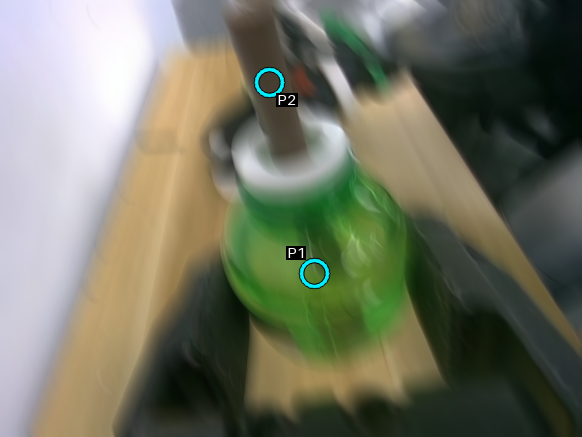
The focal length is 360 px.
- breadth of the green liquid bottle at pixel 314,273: 1.6 inches
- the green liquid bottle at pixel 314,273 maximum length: 2.3 inches
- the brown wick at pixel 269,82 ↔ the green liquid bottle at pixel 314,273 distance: 1.5 inches
